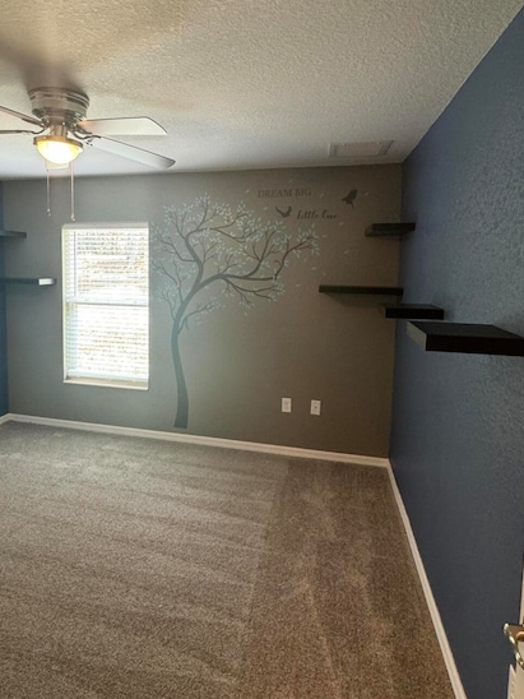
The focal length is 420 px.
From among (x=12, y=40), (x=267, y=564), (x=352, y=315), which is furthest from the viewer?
(x=352, y=315)

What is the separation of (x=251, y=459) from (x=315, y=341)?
1137 mm

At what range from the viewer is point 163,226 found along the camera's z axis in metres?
3.61

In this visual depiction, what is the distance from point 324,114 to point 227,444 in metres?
2.81

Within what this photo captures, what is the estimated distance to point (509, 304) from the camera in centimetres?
141

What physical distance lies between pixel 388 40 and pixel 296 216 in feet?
6.61

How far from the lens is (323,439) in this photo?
3.80 metres

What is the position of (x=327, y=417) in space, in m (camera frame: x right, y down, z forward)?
(0.51, 0.54, 3.76)

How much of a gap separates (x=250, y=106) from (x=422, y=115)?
925 millimetres

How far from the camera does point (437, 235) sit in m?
2.26

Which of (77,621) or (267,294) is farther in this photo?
(267,294)

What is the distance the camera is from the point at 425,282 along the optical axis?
253 cm

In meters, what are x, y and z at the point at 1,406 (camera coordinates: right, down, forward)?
(-2.70, 0.57, 4.13)

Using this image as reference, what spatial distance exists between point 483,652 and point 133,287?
131 inches

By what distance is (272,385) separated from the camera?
3766mm

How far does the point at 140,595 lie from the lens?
2175 mm

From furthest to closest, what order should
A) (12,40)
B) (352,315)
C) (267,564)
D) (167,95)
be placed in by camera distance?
1. (352,315)
2. (267,564)
3. (167,95)
4. (12,40)

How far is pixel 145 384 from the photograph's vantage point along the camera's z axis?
3.99 meters

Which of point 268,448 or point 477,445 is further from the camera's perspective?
point 268,448

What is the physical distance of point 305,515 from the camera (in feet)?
9.73

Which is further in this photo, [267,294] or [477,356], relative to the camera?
[267,294]

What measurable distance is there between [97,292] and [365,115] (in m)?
2.85

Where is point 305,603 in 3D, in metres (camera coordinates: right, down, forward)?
(0.18, 1.19, 2.23)
